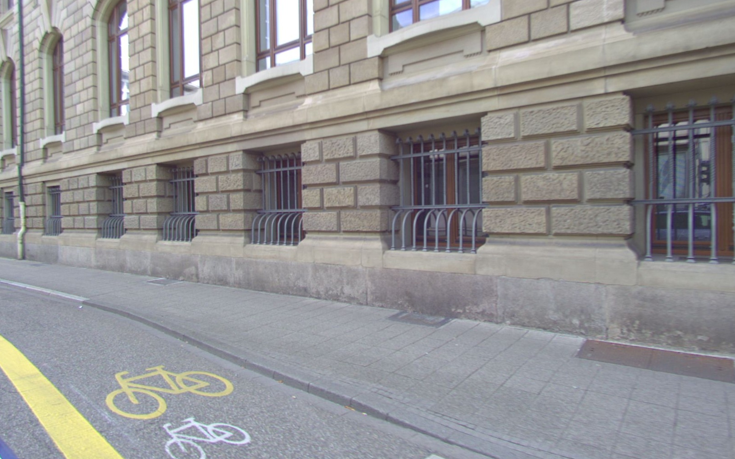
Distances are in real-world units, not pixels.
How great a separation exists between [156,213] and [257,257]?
3920 mm

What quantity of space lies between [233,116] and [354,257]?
4.05 metres

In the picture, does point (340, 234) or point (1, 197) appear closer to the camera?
point (340, 234)

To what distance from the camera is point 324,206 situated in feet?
24.7

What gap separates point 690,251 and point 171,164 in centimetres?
1039

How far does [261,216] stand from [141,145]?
13.4 ft

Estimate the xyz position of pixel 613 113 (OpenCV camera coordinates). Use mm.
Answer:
(2671, -1227, 5023)

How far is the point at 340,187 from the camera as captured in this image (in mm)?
7315

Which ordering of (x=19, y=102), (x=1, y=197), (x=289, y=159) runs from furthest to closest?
(x=1, y=197)
(x=19, y=102)
(x=289, y=159)

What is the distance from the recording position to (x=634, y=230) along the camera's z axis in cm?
502

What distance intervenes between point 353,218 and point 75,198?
1041 cm

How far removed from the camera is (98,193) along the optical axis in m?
12.6

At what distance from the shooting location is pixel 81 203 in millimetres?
13021

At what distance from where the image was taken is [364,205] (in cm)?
705

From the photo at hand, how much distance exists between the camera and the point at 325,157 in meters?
7.44

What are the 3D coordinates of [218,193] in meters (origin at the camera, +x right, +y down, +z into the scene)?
(-3.09, -0.72, 9.25)

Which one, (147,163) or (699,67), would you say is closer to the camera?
(699,67)

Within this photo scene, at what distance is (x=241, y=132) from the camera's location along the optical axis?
28.0ft

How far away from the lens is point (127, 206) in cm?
1140

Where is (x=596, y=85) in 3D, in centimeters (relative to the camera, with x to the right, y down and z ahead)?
(261, -160, 525)

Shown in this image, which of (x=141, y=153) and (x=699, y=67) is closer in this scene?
(x=699, y=67)

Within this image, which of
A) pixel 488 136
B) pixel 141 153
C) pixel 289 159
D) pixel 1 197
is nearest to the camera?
pixel 488 136

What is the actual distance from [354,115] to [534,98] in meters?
2.69
